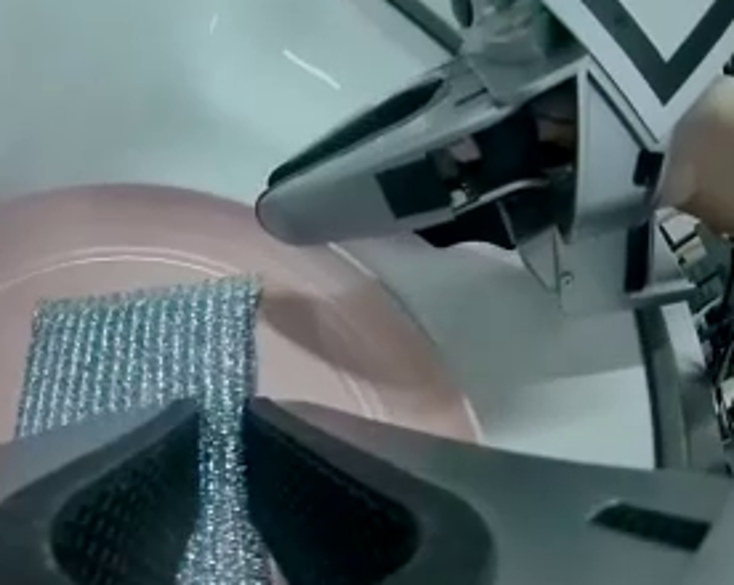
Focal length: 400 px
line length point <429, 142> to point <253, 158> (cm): 12
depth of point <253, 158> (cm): 22
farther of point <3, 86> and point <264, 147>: point <264, 147>
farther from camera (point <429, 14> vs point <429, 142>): point <429, 14>
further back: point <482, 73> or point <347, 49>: point <347, 49>
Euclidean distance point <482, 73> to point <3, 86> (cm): 18
